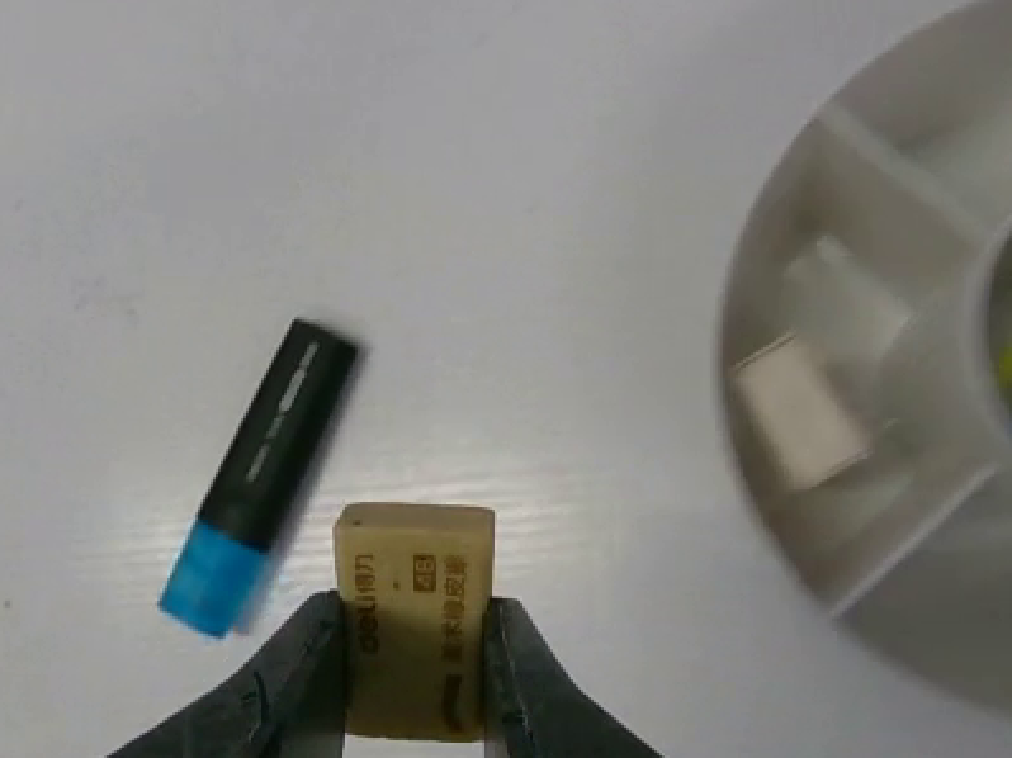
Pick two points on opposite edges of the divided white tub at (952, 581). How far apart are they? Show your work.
True size: about 15.2 cm
Opposite edges: (980, 3), (980, 703)
Apparent size = 703 - 3 = 700 px
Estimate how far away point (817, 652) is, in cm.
28.4
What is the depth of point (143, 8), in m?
0.346
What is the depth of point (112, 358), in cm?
34.5
